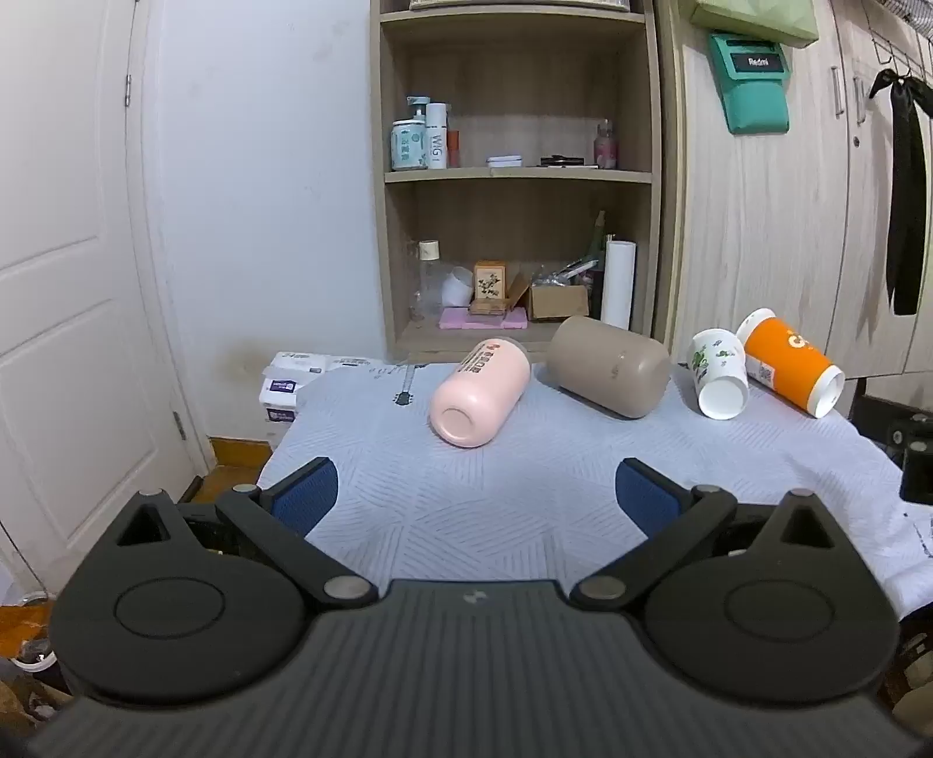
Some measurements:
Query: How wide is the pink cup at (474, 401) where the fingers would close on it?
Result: The pink cup at (474, 401): about 5.8cm.
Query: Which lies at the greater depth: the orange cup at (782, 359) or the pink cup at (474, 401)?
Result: The farther one is the orange cup.
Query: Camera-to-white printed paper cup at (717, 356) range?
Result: Looks like 38.0cm.
